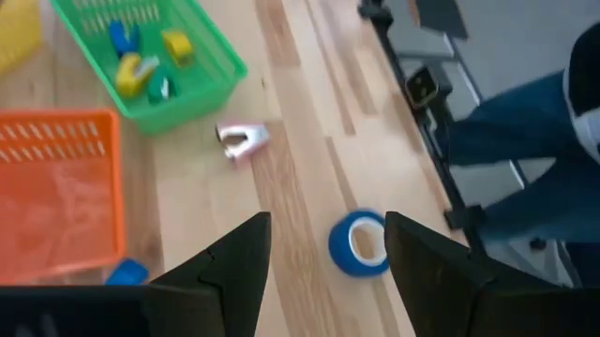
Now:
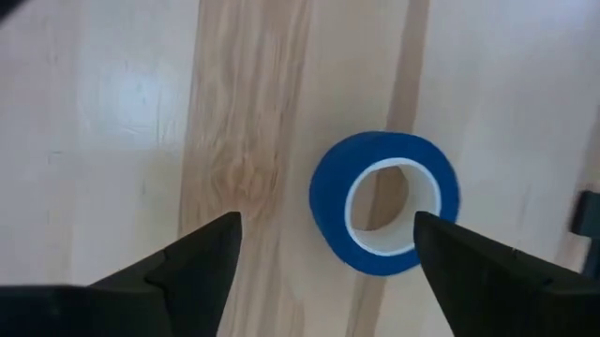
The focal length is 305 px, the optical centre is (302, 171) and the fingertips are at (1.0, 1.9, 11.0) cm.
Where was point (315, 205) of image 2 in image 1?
[335, 256]
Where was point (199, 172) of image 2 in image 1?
[279, 262]
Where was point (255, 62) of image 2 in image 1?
[286, 207]
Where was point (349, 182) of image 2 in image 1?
[346, 235]
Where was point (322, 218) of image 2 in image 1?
[341, 260]
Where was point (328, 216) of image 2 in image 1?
[345, 255]
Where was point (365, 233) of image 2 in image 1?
[363, 259]
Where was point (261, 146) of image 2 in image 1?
[301, 241]
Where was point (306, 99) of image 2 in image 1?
[311, 215]
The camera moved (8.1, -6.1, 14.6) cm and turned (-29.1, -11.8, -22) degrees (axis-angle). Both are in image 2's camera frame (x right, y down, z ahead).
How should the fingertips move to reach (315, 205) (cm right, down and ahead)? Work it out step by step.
Match in image 1: (335, 256)
Lens distortion: small
Corrected for the turn = (335, 256) rotated by (29.1, 11.8, 22) degrees = (394, 120)
Shift in y = 120 - 205 = -85 px
Pixels from centre = 120 - 171 = -51 px
Depth = (focal length × move down - pixels from centre × move ahead) / shift = (305 × (-6.1) - (-51) × 14.6) / (-85) = (-1860.5 - (-744.6)) / (-85) = -1115.9 / (-85) = 13.1 cm
Right of the camera = (x - centre x) × depth / focal length = (315 - 302) × 13.1 / 305 = 0.6 cm
Down from the camera = (y - centre y) × depth / focal length = (205 - 171) × 13.1 / 305 = 1.5 cm
Offset = (right, down, depth) - fingertips = (0.6, 1.5, 13.1) - (1.0, 1.9, 11.0) = (-0.4, -0.4, 2.1) cm
If I closed now, would that point be between the fingertips? no
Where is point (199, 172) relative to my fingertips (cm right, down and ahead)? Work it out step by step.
Match in image 1: (279, 262)
Lens distortion: small
Corrected for the turn = (279, 262) rotated by (29.1, 11.8, 22) degrees = (340, 104)
Shift in x = 340 - 199 = 141 px
Pixels from centre = 340 - 302 = 38 px
Depth = (focal length × move right - pixels from centre × move ahead) / shift = (305 × 8.1 - 38 × 14.6) / 141 = (2470.5 - 554.8) / 141 = 1915.7 / 141 = 13.6 cm
Right of the camera = (x - centre x) × depth / focal length = (199 - 302) × 13.6 / 305 = -4.6 cm
Down from the camera = (y - centre y) × depth / focal length = (172 - 171) × 13.6 / 305 = 0.0 cm
Offset = (right, down, depth) - fingertips = (-4.6, 0.0, 13.6) - (1.0, 1.9, 11.0) = (-5.6, -1.9, 2.6) cm
If I closed now, would that point be between the fingertips? no
